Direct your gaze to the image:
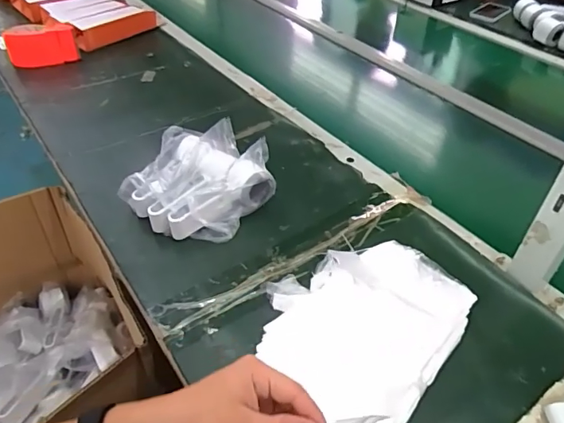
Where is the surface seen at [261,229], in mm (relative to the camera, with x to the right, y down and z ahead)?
(-30, 26, 661)

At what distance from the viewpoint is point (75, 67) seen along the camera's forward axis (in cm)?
102.3

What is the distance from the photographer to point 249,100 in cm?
94.5

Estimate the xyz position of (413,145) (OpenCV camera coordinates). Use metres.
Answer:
(0.771, -0.390, 2.722)

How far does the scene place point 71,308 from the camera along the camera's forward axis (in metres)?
0.994

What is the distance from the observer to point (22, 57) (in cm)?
99.6

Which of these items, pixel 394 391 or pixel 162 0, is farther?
pixel 162 0

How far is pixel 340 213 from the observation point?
2.291 ft

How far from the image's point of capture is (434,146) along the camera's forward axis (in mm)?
2669

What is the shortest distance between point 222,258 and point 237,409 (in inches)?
12.06

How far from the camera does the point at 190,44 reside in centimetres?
114.4

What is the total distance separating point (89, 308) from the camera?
93.0 centimetres

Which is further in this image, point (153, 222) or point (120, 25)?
point (120, 25)

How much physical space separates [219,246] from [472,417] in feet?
1.206

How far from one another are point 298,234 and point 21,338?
0.611 meters

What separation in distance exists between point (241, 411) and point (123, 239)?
38.5cm

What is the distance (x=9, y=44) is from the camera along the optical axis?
984mm

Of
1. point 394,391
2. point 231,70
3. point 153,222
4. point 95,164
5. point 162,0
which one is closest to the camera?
point 394,391

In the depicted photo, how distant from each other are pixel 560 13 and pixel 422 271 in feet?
3.293

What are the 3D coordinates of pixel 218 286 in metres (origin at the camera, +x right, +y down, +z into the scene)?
(-0.082, 0.096, 0.591)

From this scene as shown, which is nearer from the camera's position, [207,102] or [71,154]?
[71,154]

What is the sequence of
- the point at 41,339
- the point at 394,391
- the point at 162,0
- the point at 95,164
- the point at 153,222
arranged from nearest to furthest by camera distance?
1. the point at 394,391
2. the point at 153,222
3. the point at 95,164
4. the point at 41,339
5. the point at 162,0

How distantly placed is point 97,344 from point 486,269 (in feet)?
2.143
